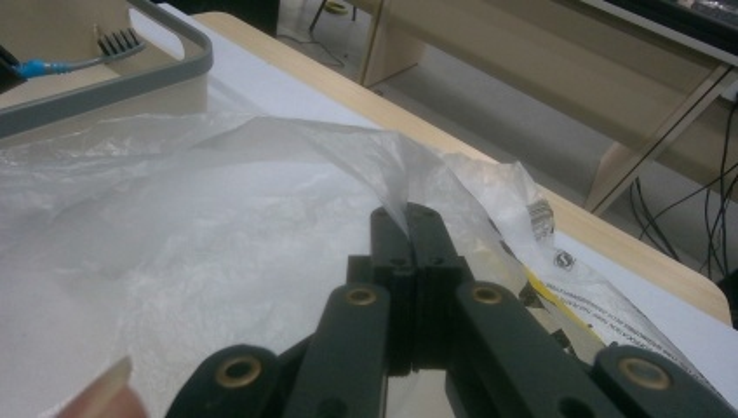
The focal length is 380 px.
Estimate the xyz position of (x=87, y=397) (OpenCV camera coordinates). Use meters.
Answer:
(-0.146, 0.098, 0.195)

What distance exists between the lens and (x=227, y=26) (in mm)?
576

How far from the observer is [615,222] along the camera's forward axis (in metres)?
1.590

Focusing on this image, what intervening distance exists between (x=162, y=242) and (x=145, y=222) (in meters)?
0.025

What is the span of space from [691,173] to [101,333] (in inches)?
66.16

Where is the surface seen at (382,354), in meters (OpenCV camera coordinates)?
(0.002, 0.021, 0.056)

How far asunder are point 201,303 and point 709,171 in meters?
1.622

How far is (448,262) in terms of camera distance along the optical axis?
0.079m

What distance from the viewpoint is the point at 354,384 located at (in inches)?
1.98

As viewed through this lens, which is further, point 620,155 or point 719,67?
point 620,155

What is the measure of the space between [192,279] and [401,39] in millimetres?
1861

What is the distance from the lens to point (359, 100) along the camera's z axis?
51.9 cm

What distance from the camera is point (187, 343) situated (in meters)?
0.230

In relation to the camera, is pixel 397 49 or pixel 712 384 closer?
pixel 712 384

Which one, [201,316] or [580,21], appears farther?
[580,21]

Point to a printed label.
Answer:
(557, 295)

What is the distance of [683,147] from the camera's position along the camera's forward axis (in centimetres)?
128.5

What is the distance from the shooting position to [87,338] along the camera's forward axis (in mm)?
220
